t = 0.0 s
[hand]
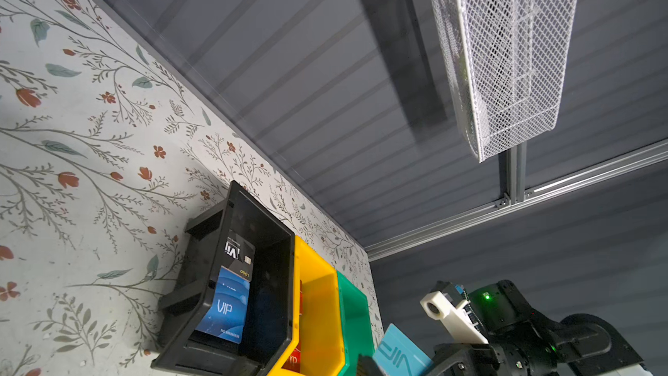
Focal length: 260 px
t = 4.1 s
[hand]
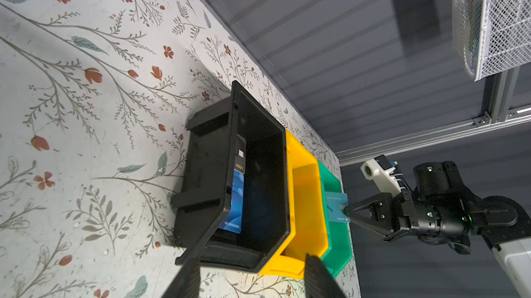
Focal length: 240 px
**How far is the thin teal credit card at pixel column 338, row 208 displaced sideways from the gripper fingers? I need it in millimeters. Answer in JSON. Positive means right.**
{"right_mm": 162}

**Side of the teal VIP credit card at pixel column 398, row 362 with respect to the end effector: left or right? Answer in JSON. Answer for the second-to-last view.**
{"value": "right"}

